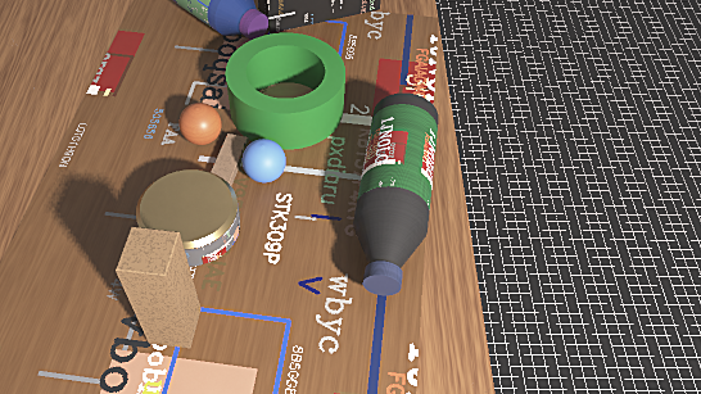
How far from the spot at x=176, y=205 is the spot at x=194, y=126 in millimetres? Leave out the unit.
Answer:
95
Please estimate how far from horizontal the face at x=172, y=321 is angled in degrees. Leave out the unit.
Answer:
90
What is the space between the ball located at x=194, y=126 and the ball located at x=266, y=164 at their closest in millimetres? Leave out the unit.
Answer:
38
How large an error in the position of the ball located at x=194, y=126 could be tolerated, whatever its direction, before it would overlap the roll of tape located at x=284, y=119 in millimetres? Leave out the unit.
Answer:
15
